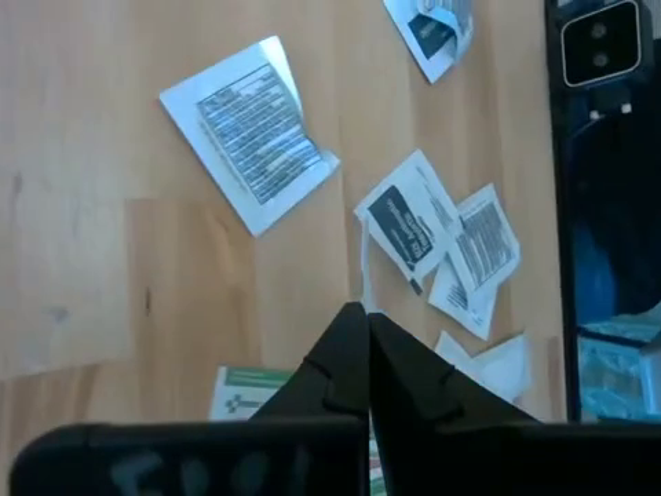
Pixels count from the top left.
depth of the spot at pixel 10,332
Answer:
~0.116 m
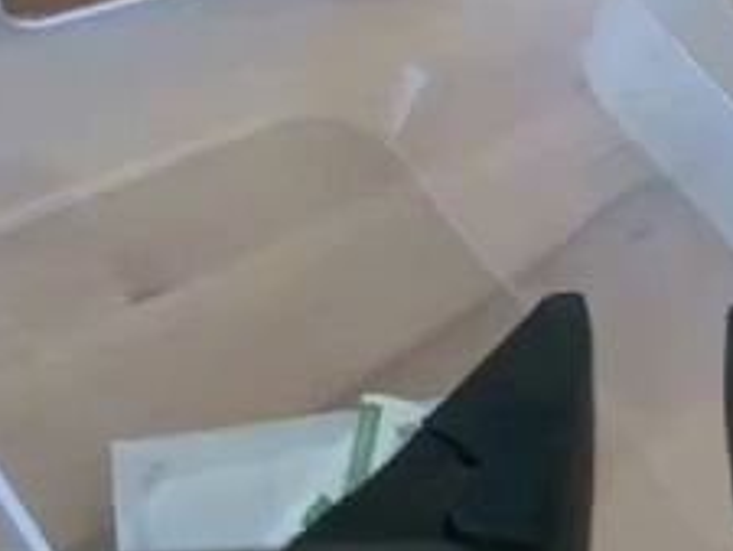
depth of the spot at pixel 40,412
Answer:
~0.215 m
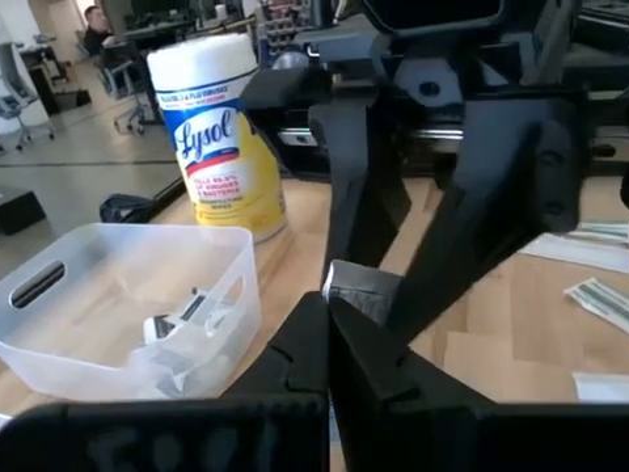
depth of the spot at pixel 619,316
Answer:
~0.313 m
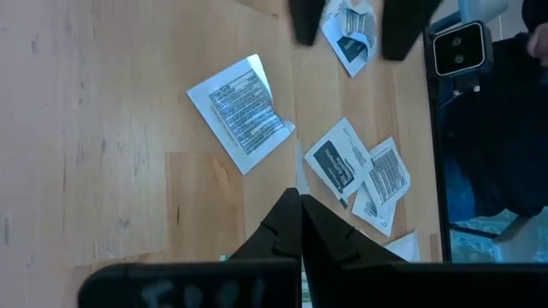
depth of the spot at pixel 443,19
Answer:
~0.319 m
